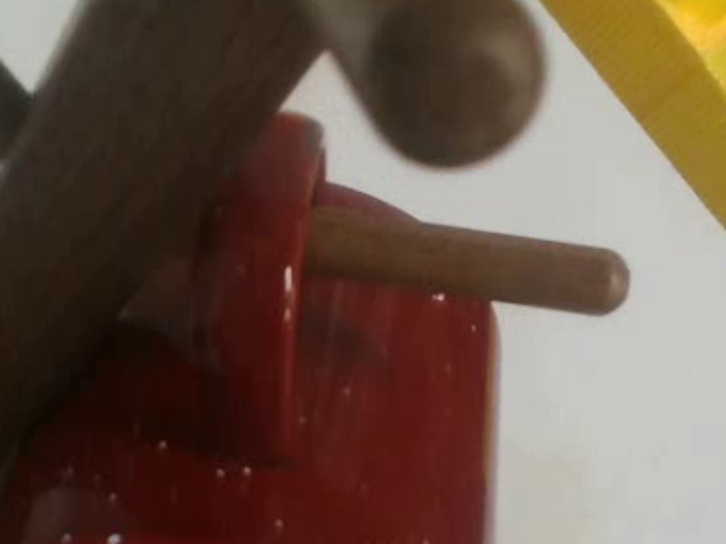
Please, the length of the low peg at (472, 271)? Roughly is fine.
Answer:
4 cm
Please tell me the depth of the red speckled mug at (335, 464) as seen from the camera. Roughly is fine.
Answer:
17 cm
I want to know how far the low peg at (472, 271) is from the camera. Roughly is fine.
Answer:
15 cm
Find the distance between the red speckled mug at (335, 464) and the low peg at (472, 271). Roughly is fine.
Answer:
4 cm
